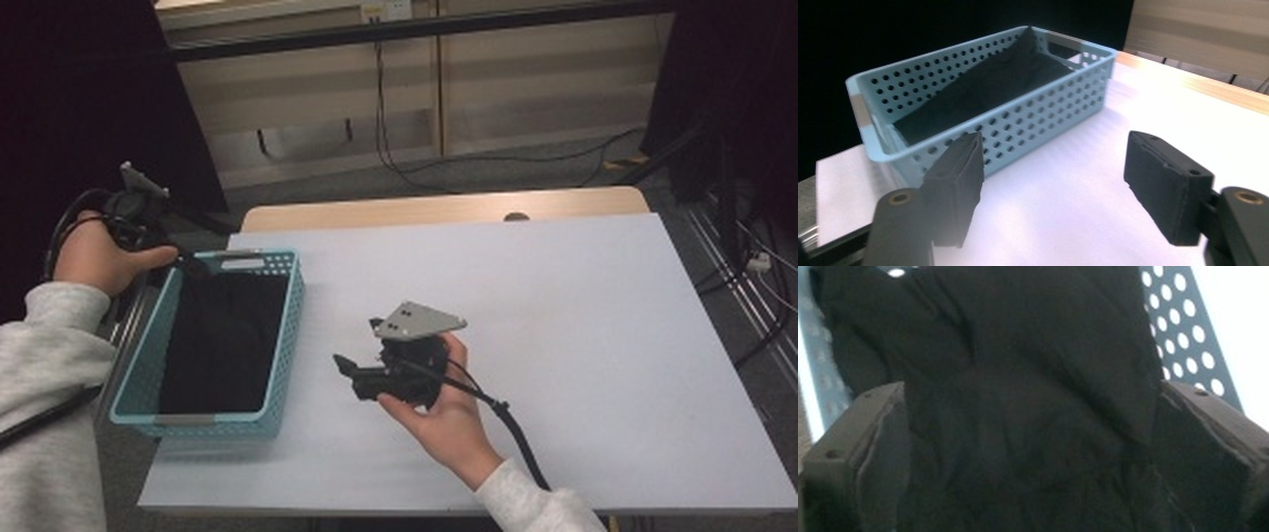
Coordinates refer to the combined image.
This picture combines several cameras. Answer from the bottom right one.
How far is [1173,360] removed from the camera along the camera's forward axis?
0.25 metres

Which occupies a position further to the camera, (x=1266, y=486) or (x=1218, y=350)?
(x=1218, y=350)

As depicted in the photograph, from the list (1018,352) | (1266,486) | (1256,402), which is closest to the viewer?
(1266,486)

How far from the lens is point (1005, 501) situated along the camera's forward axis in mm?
251

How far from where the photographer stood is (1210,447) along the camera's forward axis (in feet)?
0.27

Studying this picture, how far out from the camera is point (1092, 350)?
0.26 m

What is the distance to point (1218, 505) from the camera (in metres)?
0.08

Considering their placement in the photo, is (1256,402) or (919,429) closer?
(919,429)

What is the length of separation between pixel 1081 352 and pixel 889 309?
11.9 cm

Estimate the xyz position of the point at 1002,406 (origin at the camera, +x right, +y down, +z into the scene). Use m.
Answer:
(-0.020, 0.005, 0.251)

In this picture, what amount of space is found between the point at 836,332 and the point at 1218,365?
0.678ft

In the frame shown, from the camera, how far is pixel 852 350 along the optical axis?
0.726 feet

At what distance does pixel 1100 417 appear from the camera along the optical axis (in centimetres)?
26.1

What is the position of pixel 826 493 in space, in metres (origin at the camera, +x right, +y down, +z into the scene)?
(-0.036, 0.016, 0.067)

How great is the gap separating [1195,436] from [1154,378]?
7.19 inches

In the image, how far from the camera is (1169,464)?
97mm

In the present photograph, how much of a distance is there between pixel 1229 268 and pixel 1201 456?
0.885 feet
